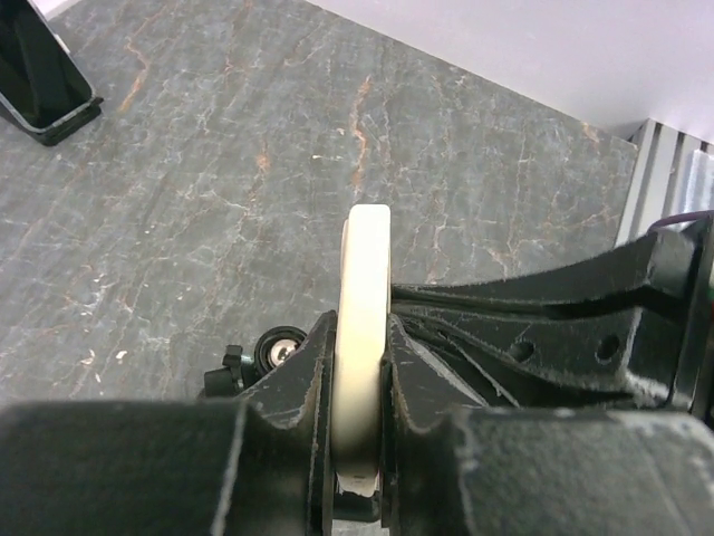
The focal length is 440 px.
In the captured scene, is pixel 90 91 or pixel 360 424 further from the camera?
pixel 90 91

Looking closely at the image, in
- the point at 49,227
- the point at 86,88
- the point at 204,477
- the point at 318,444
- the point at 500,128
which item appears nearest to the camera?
the point at 204,477

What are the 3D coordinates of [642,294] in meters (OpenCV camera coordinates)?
(0.075, 0.007, 0.117)

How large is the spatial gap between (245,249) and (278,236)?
0.033m

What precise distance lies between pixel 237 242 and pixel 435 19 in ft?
1.321

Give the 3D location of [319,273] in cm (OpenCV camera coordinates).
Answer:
(-4.1, 0.3, 40.8)

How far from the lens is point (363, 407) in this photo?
3.83 inches

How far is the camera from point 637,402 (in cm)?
10.4

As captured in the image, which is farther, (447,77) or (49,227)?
(447,77)

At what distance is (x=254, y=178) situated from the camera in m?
0.450

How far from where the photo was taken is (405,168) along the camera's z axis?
47.8cm

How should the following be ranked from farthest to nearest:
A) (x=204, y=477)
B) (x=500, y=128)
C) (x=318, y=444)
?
(x=500, y=128), (x=318, y=444), (x=204, y=477)

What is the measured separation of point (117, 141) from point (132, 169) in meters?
0.042

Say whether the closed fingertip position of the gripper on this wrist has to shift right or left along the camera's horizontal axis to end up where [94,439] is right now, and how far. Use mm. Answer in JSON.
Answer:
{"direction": "left", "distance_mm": 19}

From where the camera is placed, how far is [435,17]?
1.865 ft

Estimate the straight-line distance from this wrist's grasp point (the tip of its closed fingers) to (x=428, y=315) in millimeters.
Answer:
43

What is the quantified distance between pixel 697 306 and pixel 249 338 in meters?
0.323

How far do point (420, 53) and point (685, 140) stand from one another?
1.164 ft

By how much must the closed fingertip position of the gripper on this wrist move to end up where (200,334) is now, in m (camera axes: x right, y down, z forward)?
(-0.137, 0.037, 0.220)

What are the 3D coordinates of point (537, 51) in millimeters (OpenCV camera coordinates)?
(220, -275, 548)

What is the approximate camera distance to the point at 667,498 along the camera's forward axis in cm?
3.0

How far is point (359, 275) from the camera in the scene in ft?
0.371

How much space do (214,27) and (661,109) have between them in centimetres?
57.3

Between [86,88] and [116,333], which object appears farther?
[86,88]

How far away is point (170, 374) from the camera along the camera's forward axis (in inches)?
13.85

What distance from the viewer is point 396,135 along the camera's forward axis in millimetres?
499

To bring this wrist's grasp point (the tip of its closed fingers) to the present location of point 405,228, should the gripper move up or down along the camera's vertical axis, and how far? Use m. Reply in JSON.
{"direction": "up", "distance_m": 0.060}
